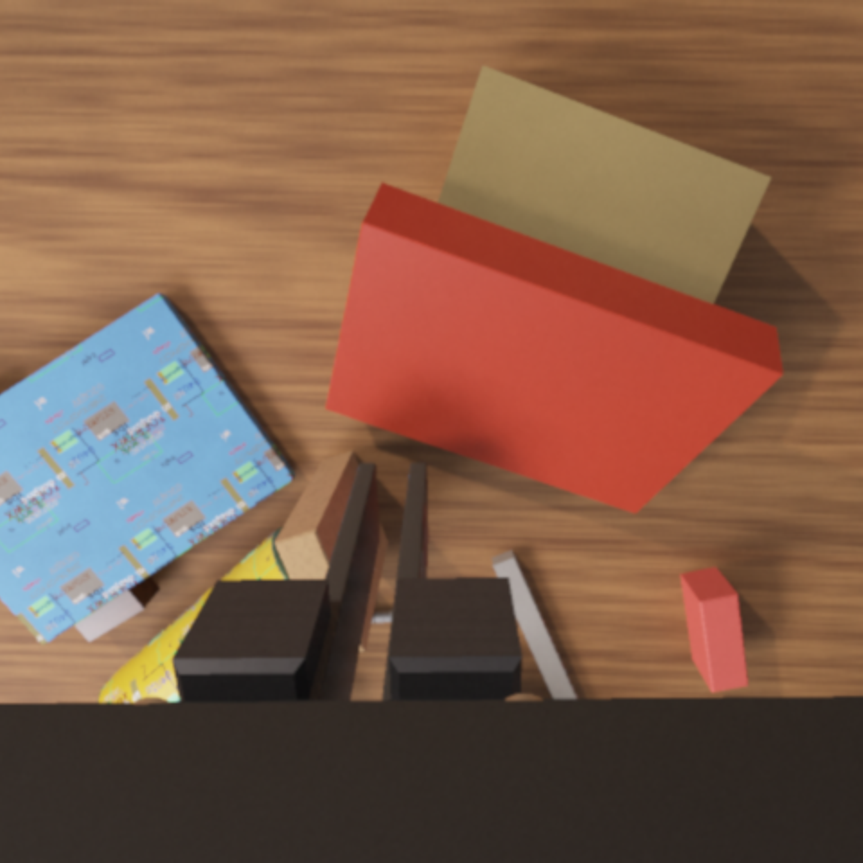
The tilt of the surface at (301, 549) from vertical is 90°.
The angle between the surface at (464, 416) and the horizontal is 37°.
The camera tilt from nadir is 16°.
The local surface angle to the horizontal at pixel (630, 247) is 0°.
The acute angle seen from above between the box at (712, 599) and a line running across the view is 77°.
